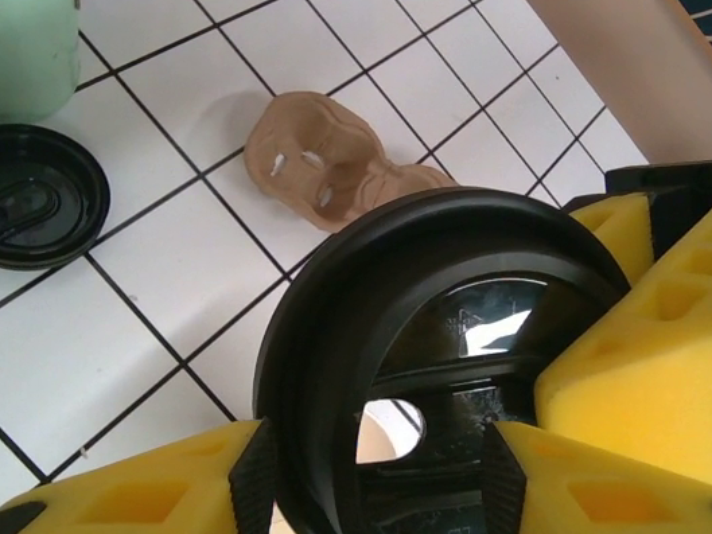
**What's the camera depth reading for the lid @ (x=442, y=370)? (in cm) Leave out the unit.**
10.1

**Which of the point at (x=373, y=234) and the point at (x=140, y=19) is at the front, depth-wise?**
point at (x=373, y=234)

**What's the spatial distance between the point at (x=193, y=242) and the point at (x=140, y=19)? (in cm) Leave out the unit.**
18.8

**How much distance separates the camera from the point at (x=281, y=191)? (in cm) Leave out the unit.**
42.0

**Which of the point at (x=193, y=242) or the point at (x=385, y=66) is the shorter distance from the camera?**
point at (x=193, y=242)

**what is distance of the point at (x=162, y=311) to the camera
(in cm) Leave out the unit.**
36.9

